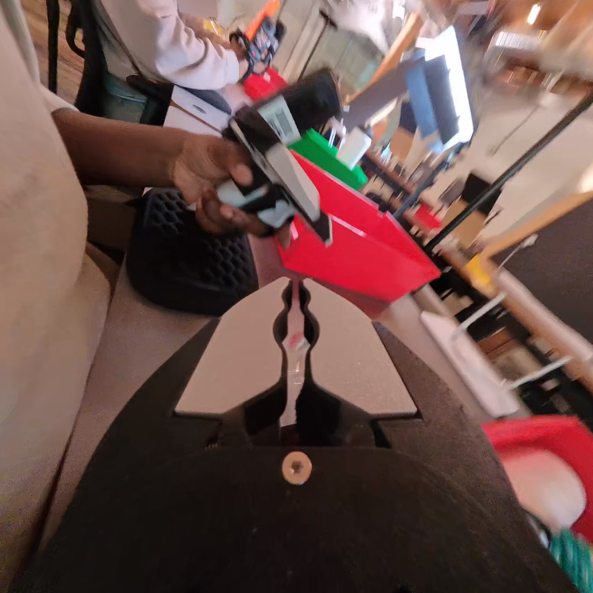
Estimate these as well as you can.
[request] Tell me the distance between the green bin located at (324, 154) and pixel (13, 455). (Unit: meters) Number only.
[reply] 0.815
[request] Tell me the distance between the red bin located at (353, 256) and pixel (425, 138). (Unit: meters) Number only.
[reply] 0.912
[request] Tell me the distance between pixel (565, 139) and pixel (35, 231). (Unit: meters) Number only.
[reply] 5.939
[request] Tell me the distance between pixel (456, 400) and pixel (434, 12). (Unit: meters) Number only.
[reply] 5.926
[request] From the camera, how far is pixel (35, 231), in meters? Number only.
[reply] 0.117
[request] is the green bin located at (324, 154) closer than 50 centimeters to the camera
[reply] no
